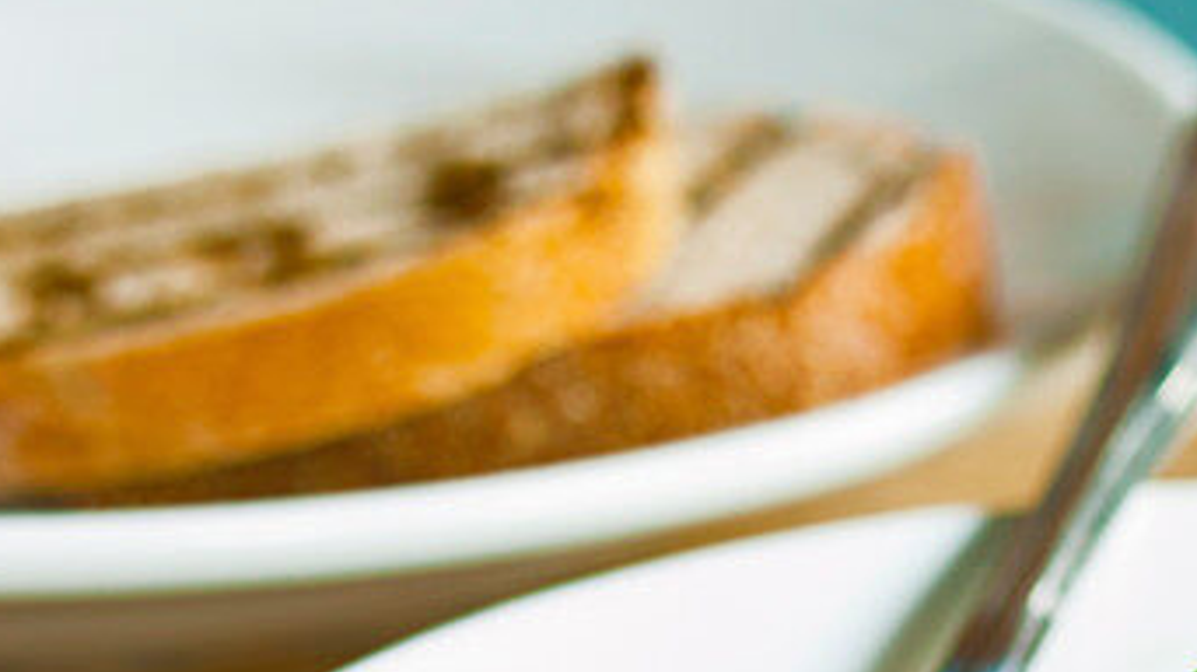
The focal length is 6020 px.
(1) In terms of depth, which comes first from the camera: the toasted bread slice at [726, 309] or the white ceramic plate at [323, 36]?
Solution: the toasted bread slice
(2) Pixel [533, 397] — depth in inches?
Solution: 25.7 in
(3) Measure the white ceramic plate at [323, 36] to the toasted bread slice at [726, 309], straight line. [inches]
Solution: 4.9 in
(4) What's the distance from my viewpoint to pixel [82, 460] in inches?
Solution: 24.9 in
